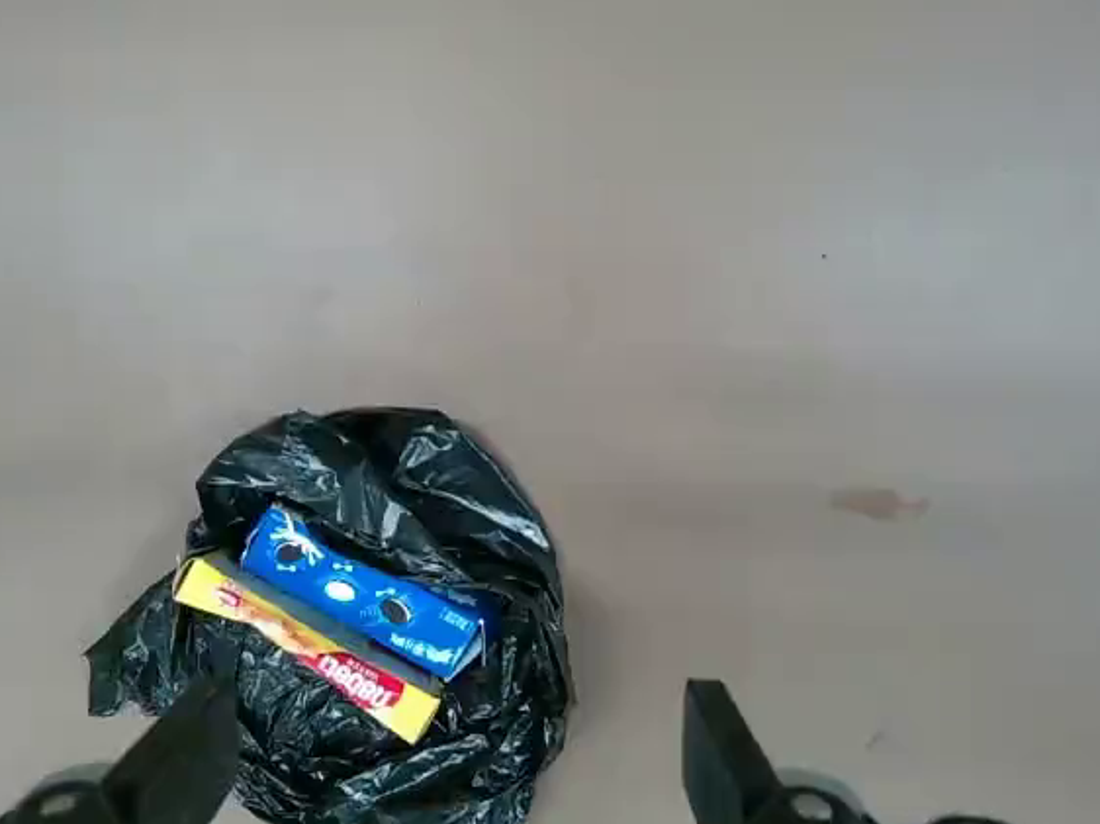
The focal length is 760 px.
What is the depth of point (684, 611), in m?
0.61
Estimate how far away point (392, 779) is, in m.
0.62
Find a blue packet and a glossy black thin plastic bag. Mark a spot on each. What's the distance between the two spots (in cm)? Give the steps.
Blue packet: pixel (404, 615), depth ≈ 55.1 cm
Glossy black thin plastic bag: pixel (404, 492), depth ≈ 53.5 cm
Gap across the image ≈ 9.0 cm
Depth gap = 55.1 - 53.5 = 1.6 cm
Distance = √(gap across the image² + depth gap²) = √(9.0² + 1.6²) = 9.1 cm
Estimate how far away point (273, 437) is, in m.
0.49
